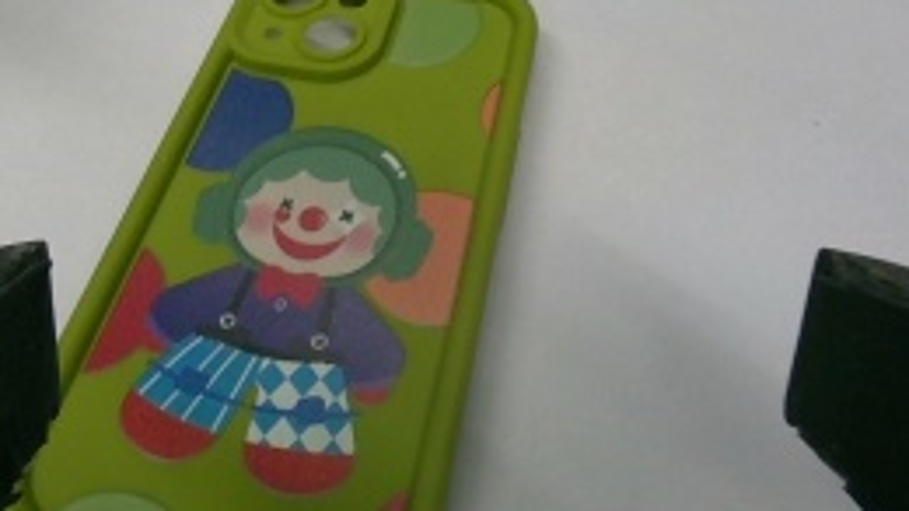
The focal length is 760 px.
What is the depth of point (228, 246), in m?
0.154
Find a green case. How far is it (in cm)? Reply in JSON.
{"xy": [235, 491], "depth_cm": 12.7}
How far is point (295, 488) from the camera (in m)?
0.127
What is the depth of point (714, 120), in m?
0.175
